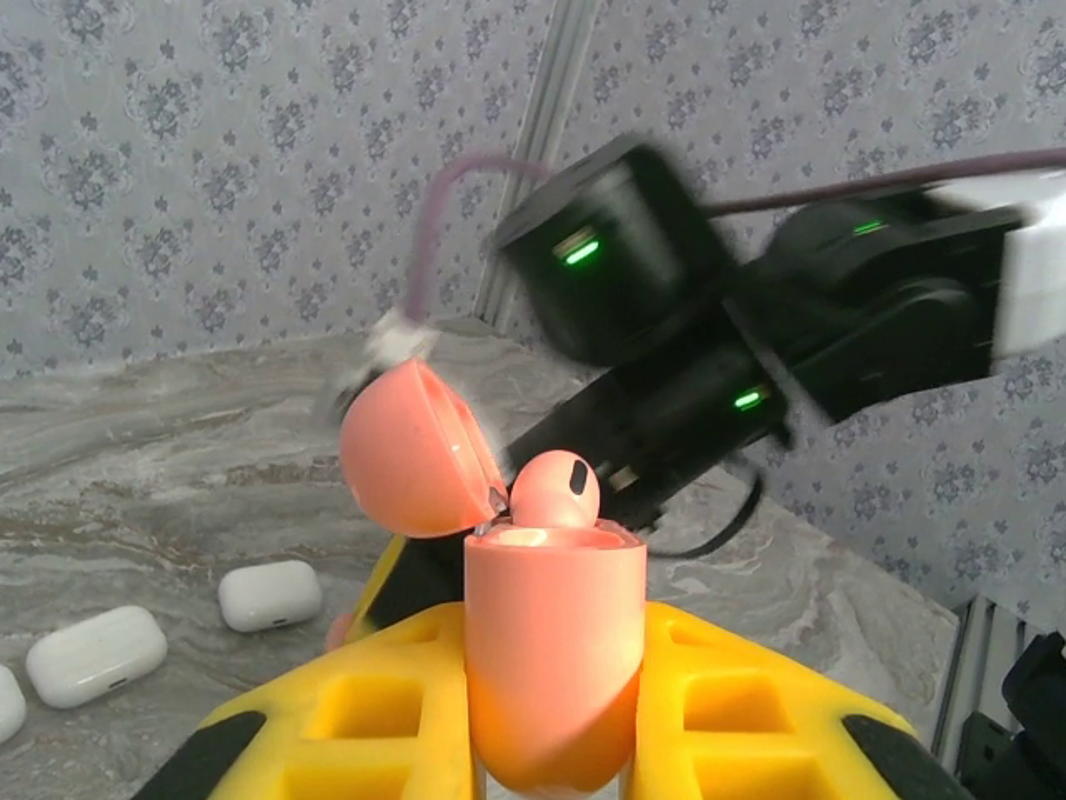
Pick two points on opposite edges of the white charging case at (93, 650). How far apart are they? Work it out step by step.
Physical size: about 4.2 cm
Opposite edges: (81, 621), (111, 690)
Size in the image = sqrt((111 - 81)^2 + (690 - 621)^2) = 75 px
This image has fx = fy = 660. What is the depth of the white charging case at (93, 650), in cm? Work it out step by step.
Distance from the camera = focal length * physical size / size in the image = 660 * 4.2 / 75 = 37.0 cm
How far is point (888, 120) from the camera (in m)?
0.67
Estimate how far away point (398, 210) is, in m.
0.81
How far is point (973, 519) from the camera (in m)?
0.69
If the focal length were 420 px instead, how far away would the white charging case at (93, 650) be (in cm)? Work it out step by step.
Distance from the camera = focal length * physical size / size in the image = 420 * 4.2 / 75 = 23.5 cm
